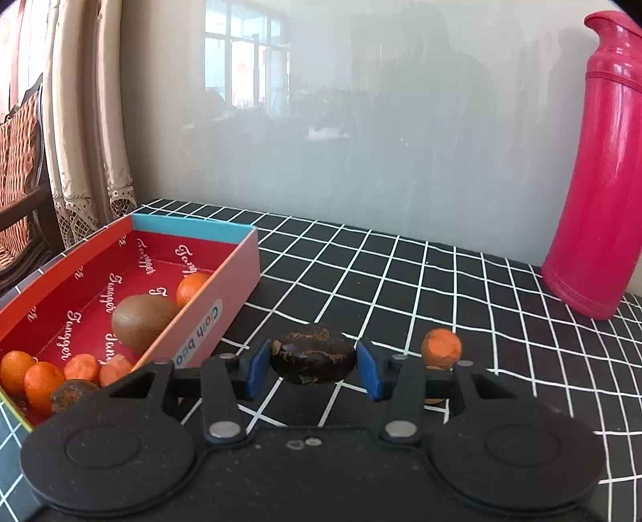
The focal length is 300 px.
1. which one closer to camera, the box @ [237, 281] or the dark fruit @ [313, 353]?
dark fruit
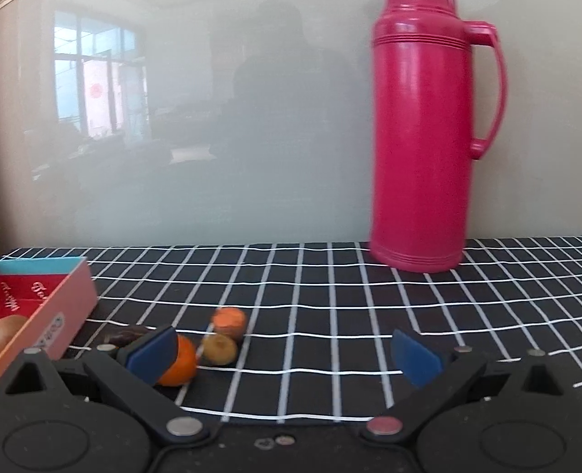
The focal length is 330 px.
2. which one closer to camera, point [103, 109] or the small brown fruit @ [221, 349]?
small brown fruit @ [221, 349]
